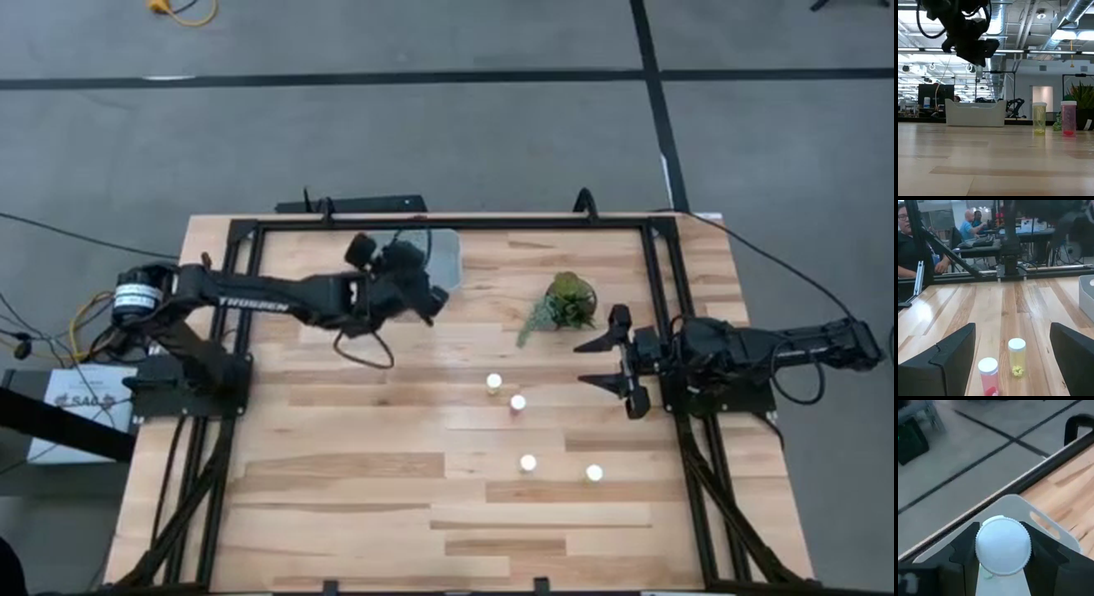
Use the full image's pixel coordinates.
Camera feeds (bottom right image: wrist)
### How far are you from the white-capped pill bottle at (1003, 546)? Measure from the fingertips.
a: 3 centimeters b: 1 centimeter
a

